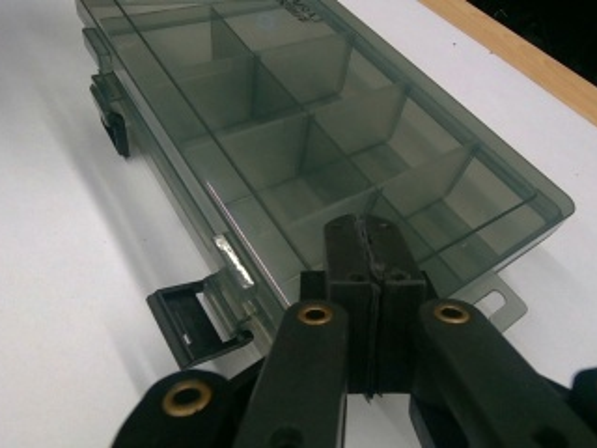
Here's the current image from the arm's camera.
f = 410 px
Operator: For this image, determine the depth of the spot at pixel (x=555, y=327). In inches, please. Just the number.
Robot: 7.0
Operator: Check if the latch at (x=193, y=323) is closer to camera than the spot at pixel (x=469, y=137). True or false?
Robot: true
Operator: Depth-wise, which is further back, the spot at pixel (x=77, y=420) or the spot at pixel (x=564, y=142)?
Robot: spot at pixel (x=564, y=142)
